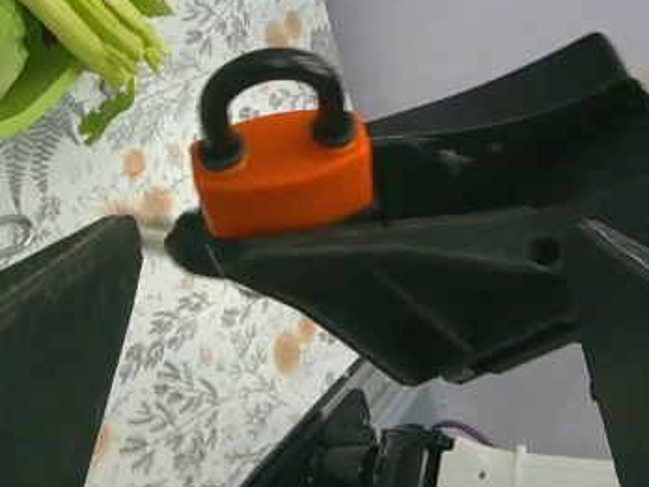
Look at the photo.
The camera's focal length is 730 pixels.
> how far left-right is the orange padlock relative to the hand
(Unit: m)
Left 0.015 m
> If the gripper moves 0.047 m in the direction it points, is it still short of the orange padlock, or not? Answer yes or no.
No
